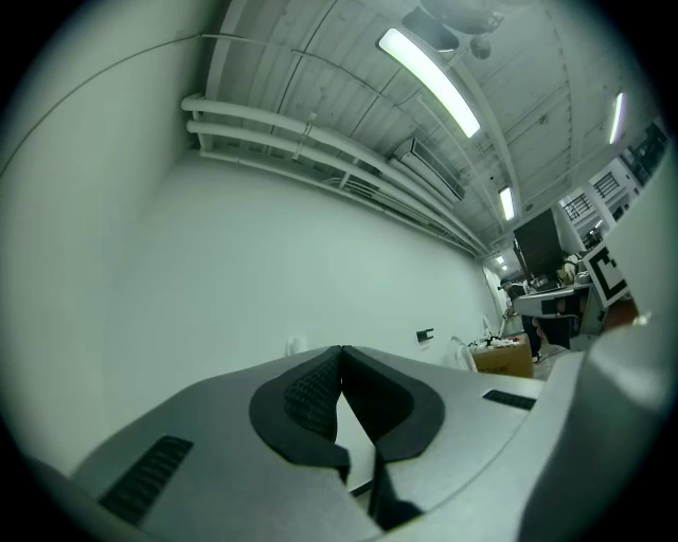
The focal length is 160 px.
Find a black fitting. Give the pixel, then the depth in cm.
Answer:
[424,335], 146.7 cm

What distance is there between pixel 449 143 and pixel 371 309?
7.362ft

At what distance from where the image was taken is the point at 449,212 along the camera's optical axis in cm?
210.8

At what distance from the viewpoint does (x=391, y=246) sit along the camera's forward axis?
5.953ft

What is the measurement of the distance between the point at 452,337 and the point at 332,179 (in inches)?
85.92

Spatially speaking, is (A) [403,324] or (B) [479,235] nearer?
(A) [403,324]

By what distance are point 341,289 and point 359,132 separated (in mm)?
1660

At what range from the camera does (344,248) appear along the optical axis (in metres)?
1.42

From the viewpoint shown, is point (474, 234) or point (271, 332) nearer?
point (271, 332)

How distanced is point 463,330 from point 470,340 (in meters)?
0.31

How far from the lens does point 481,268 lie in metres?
4.14

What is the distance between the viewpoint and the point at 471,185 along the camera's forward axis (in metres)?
2.06

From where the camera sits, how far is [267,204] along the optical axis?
1202mm

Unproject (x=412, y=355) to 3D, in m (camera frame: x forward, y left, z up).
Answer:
(1.288, -0.673, -0.793)

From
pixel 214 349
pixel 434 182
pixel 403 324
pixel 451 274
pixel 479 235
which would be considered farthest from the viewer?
pixel 479 235

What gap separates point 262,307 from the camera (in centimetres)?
87.6

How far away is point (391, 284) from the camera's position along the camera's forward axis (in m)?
1.53

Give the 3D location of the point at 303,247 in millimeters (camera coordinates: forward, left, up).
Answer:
(1203, 273, 167)
